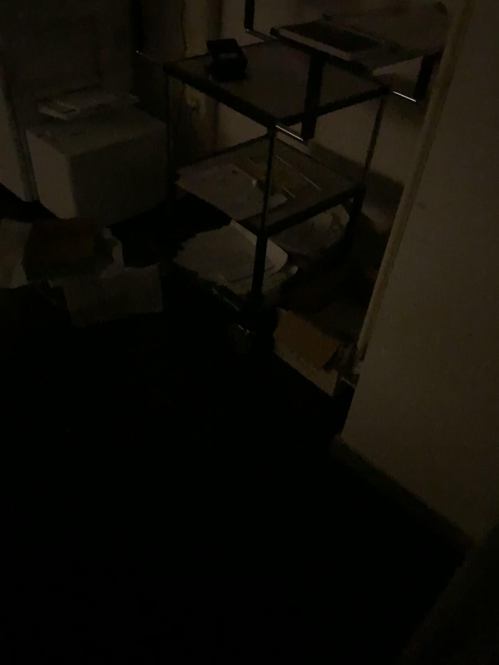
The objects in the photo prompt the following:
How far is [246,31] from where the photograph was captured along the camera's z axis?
90.4 inches

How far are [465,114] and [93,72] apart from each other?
2.06 meters

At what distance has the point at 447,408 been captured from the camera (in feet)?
4.47

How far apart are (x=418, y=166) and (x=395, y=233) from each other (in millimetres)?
165

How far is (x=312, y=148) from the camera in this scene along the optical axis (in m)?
2.12

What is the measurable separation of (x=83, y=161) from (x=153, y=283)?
60 cm

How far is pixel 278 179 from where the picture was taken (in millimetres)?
1921

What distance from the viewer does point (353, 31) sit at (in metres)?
1.38

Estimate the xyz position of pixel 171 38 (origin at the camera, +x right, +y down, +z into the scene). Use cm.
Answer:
(-36, -133, 257)

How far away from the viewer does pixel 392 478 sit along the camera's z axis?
166cm

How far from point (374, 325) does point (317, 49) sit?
0.67 metres

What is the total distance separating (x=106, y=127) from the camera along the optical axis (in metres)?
2.49

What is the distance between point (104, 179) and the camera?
2.45m

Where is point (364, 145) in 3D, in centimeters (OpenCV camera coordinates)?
(44, -69, 213)

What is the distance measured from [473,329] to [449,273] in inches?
5.4

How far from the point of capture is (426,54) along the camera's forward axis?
4.38ft

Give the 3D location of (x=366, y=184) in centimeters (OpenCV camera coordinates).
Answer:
(46, -55, 217)
